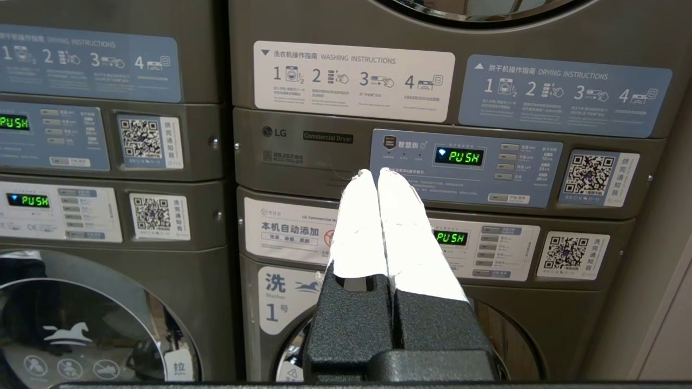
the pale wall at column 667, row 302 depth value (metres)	0.59
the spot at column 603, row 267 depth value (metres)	0.61
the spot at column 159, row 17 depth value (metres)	0.51
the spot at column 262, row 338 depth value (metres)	0.69
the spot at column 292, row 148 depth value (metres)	0.55
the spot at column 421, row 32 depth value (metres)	0.47
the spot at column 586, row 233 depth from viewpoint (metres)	0.58
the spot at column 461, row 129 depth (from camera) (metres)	0.51
